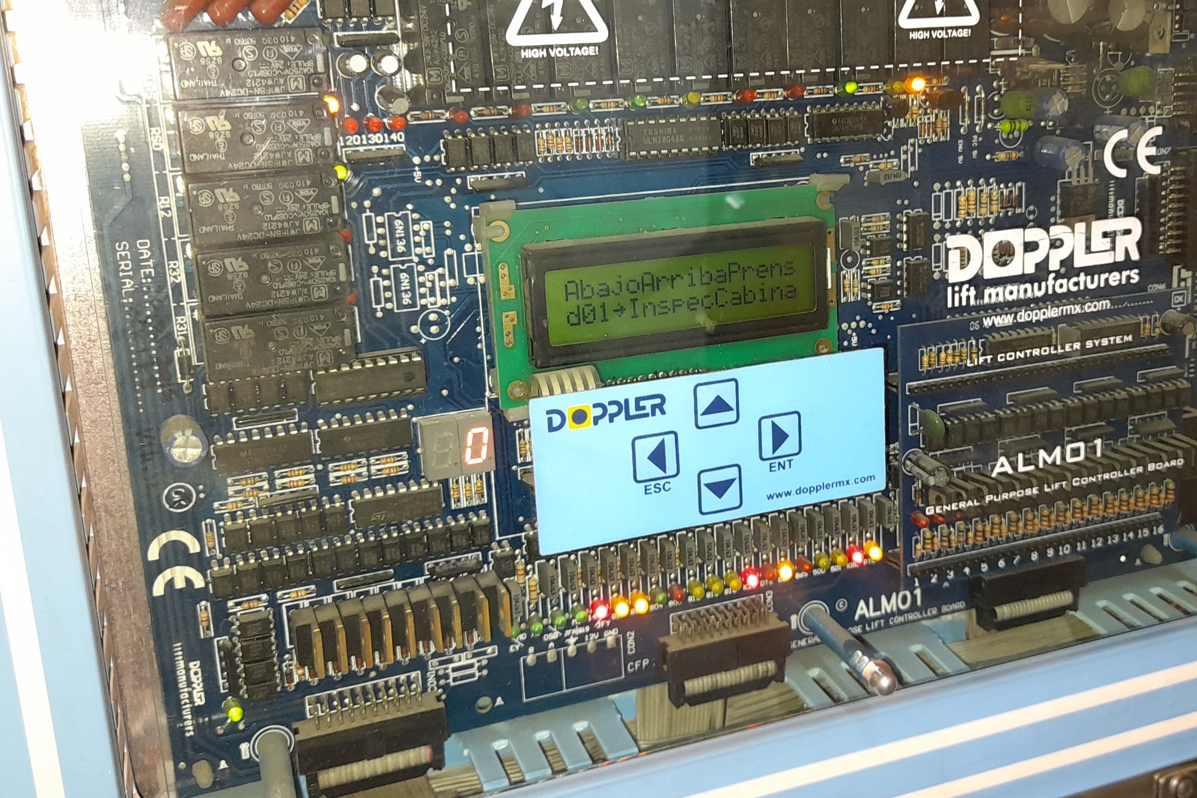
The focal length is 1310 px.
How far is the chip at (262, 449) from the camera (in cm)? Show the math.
Endpoints: (213, 461), (313, 444)
Real span ~ 2.2 cm
Span in pixels = sqrt((313 - 213)**2 + (461 - 444)**2) = 101 px
Distance = focal length * real span / span in pixels = 1310 * 2.2 / 101 = 28.5 cm
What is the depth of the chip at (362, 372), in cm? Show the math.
Endpoints: (313, 384), (425, 369)
Real span ~ 2.5 cm
Span in pixels = sqrt((425 - 313)**2 + (384 - 369)**2) = 113 px
Distance = focal length * real span / span in pixels = 1310 * 2.5 / 113 = 29.0 cm
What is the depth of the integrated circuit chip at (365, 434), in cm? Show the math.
Endpoints: (318, 445), (411, 429)
Real span ~ 2.1 cm
Span in pixels = sqrt((411 - 318)**2 + (445 - 429)**2) = 94 px
Distance = focal length * real span / span in pixels = 1310 * 2.1 / 94 = 29.3 cm
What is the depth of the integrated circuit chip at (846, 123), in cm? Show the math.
Endpoints: (807, 125), (886, 121)
Real span ~ 2.0 cm
Span in pixels = sqrt((886 - 807)**2 + (125 - 121)**2) = 79 px
Distance = focal length * real span / span in pixels = 1310 * 2.0 / 79 = 33.2 cm
